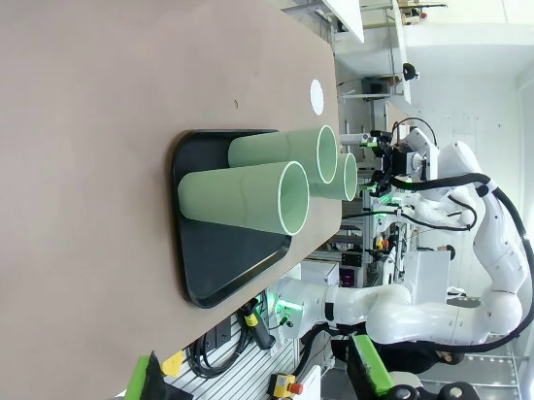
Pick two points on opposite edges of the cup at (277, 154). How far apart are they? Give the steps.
Real span ~ 17.1 cm
Endpoints: (228, 154), (337, 154)
Span in pixels = 337 - 228 = 109 px
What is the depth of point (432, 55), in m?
3.557
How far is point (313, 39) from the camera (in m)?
0.854
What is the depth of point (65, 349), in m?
0.316
